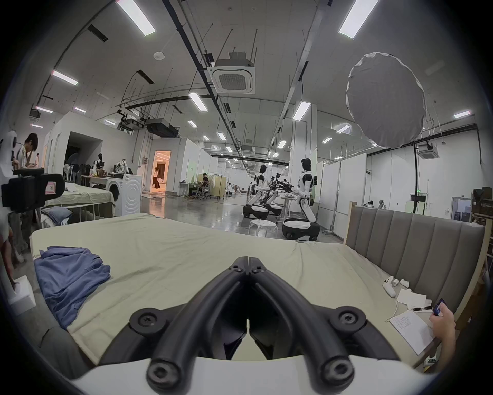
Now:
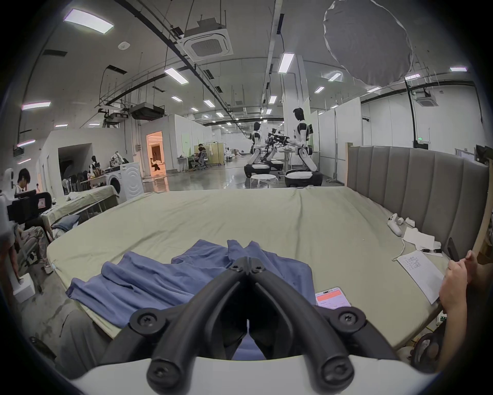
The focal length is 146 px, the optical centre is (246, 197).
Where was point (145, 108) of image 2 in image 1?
[161, 124]
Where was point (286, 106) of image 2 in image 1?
[294, 153]
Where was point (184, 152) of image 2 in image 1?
[187, 178]
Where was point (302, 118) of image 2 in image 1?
[308, 169]
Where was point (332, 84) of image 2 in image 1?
[339, 136]
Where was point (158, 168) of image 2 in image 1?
[158, 186]
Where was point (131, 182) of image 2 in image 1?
[130, 194]
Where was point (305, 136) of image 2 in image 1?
[308, 187]
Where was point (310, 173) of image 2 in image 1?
[309, 223]
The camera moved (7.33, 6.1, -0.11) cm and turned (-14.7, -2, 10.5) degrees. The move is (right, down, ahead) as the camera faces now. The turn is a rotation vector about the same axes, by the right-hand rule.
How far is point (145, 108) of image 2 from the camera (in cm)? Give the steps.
Same point in image 1: (161, 124)
Lens distortion: too large to triangulate
Estimated depth ~ 471.6 cm
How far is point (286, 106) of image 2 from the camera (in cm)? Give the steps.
Same point in image 1: (294, 153)
Lens distortion: too large to triangulate
Estimated depth ~ 534.0 cm
